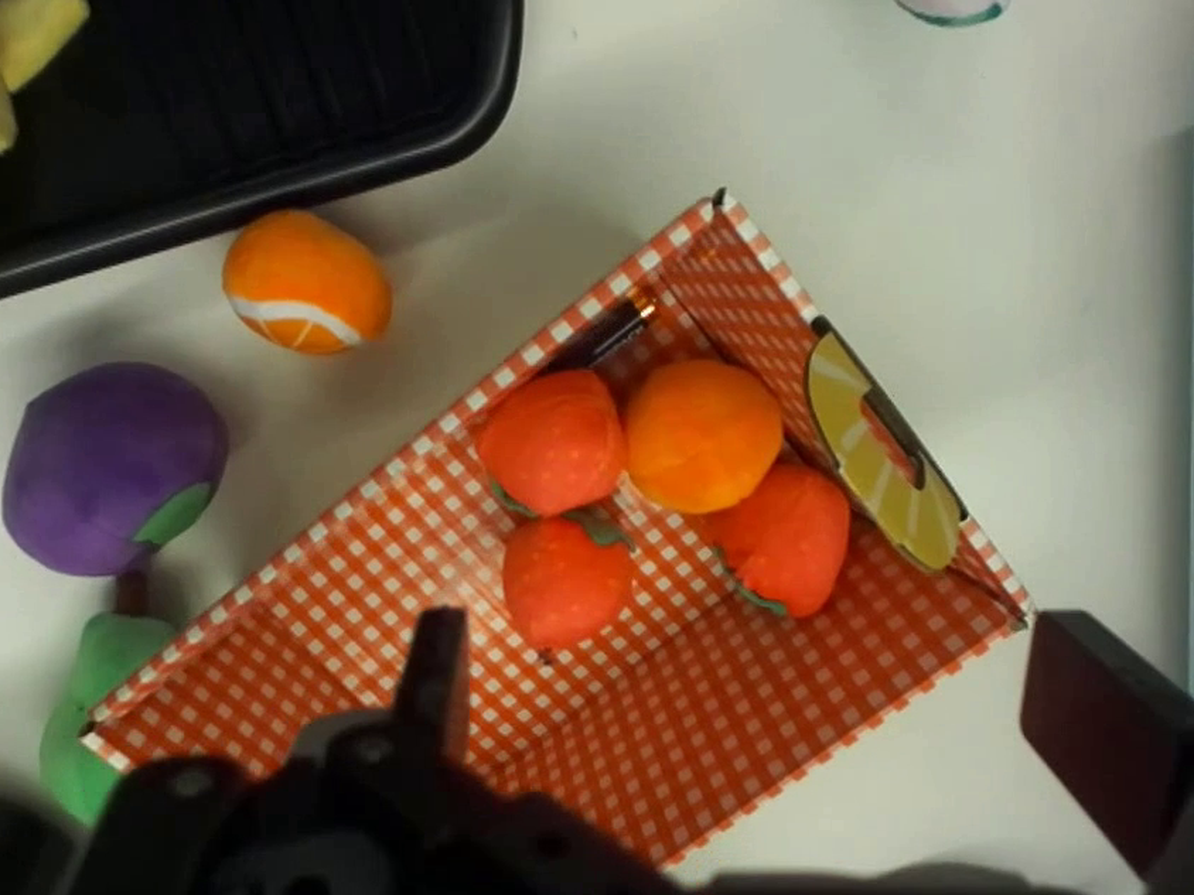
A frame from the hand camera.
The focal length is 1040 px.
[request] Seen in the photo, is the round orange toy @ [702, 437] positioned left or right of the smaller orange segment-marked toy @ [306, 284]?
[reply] right
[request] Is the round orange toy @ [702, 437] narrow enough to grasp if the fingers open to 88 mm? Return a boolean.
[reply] true
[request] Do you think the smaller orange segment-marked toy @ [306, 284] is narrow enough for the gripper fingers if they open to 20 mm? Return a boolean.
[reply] false
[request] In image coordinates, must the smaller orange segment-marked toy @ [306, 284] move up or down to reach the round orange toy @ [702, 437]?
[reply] down
